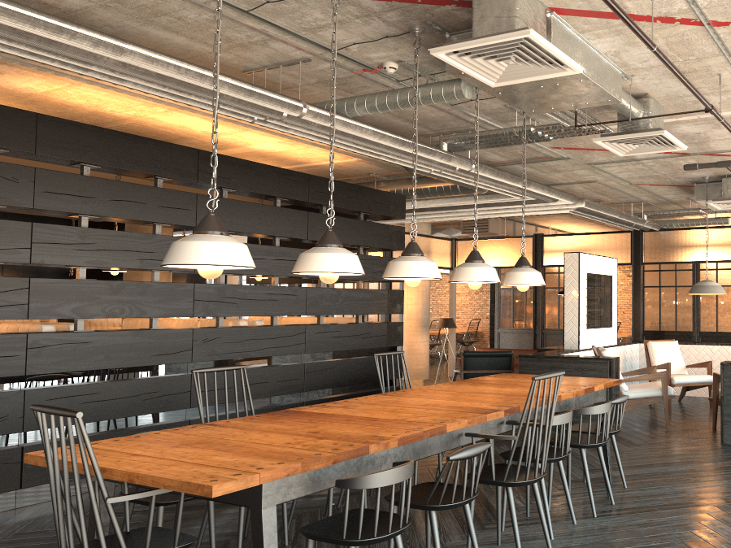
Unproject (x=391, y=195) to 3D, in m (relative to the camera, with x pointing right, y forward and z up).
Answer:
(0.32, 8.34, 0.93)

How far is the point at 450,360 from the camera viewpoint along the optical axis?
13.5 m

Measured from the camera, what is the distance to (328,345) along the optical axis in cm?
758

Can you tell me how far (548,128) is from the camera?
5506 mm

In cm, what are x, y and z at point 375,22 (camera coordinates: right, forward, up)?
(6, 425, 151)

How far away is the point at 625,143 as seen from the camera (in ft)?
16.9

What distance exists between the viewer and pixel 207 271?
317cm

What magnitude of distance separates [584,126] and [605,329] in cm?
493

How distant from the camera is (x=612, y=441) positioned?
16.1 ft

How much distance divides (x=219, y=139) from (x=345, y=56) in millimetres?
3140

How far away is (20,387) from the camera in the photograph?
561 cm

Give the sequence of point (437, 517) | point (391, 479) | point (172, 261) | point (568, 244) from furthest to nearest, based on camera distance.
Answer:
point (568, 244) > point (437, 517) > point (172, 261) > point (391, 479)

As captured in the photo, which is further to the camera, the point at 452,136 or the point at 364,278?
the point at 364,278

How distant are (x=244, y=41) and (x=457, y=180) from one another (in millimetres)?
2985

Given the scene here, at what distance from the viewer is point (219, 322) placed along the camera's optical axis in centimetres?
681

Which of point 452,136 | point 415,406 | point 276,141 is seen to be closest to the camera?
point 415,406

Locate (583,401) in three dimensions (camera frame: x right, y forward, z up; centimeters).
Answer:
(157, 479, -95)

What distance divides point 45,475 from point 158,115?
123 inches

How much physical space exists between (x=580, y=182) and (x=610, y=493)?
5.30m

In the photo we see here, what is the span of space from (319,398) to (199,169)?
2.57 metres

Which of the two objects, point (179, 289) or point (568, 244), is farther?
point (568, 244)

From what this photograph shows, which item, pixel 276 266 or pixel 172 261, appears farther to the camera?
pixel 276 266

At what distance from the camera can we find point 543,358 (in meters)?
7.54
